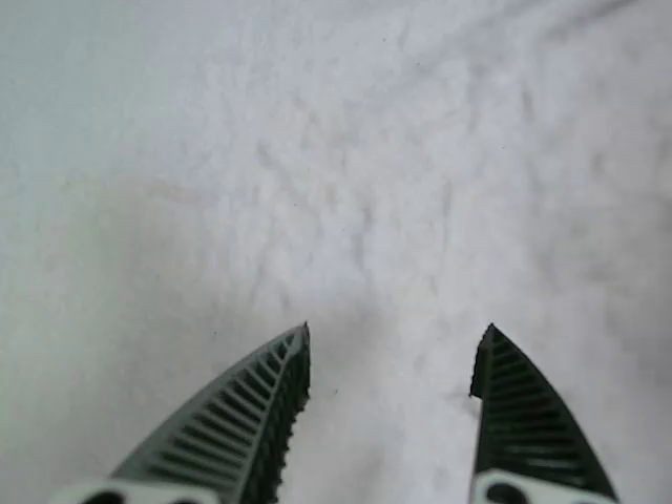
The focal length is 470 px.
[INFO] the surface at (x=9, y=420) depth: 19.5 cm.
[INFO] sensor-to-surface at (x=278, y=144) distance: 20.4 cm.
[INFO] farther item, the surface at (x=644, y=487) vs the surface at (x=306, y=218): The surface at (x=306, y=218).
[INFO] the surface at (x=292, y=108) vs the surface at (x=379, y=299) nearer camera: The surface at (x=379, y=299).
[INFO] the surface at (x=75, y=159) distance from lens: 22.5 cm.
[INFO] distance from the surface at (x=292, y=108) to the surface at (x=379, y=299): 9.3 cm.
